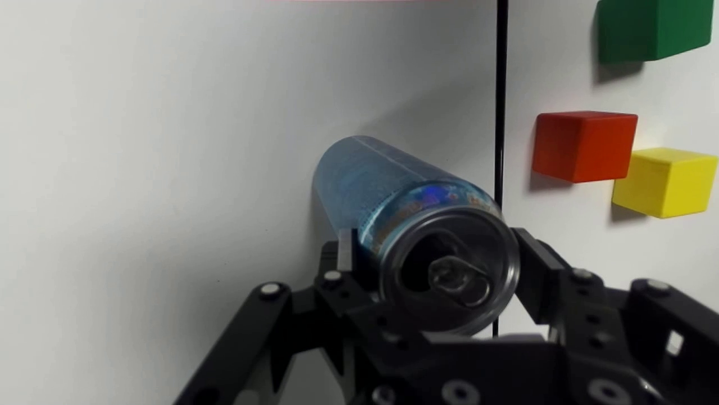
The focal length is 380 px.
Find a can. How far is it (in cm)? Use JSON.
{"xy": [438, 242], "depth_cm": 14.8}
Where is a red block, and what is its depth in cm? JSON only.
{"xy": [585, 138], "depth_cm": 28.1}
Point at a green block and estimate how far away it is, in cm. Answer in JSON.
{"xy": [652, 30], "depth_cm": 27.4}
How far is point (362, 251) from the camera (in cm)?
15.0
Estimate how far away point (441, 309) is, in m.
0.148
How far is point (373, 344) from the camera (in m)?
0.085
